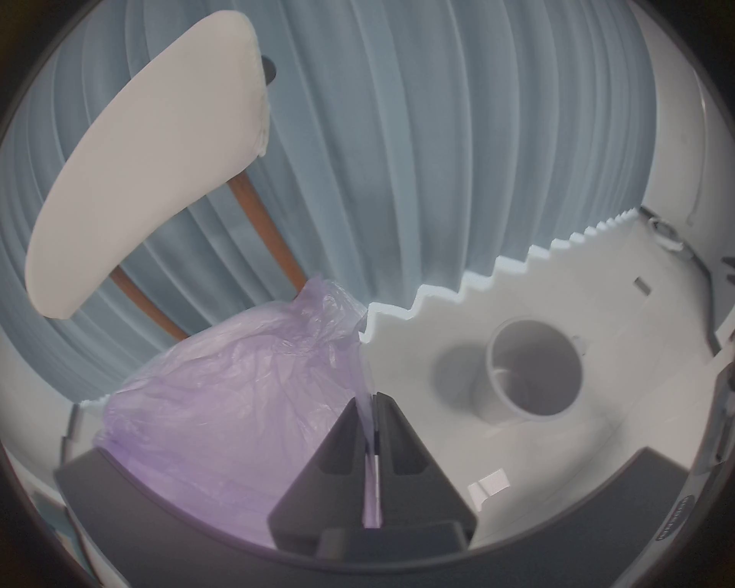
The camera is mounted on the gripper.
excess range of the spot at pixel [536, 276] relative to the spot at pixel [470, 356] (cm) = 12.9
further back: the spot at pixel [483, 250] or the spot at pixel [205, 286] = spot at pixel [483, 250]
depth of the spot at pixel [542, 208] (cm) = 54.2
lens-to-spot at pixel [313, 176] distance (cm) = 35.6
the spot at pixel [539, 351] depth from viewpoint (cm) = 38.7
